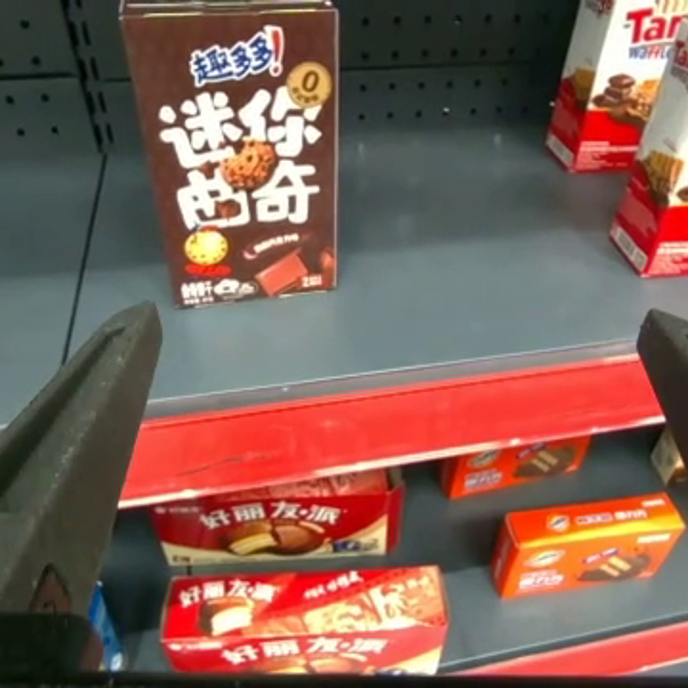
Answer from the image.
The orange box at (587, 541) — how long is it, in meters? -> That's around 0.16 meters.
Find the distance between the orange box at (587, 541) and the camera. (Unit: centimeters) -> It's roughly 51 centimeters from the lens.
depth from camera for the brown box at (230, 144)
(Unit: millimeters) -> It's roughly 258 millimeters from the lens.
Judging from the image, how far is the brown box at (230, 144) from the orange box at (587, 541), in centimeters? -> approx 43 centimeters
